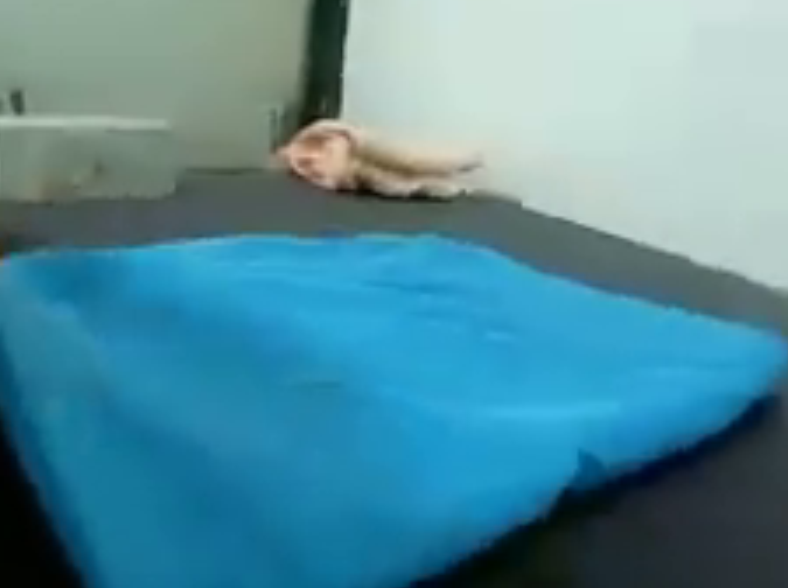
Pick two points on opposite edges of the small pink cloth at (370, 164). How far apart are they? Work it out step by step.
Physical size ≈ 21.2 cm
Edge pixels: (287, 144), (464, 188)
Apparent size = sqrt((464 - 287)^2 + (188 - 144)^2) = 182 px
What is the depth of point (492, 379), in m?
0.266
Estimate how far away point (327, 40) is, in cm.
112.6
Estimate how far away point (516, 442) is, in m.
0.220
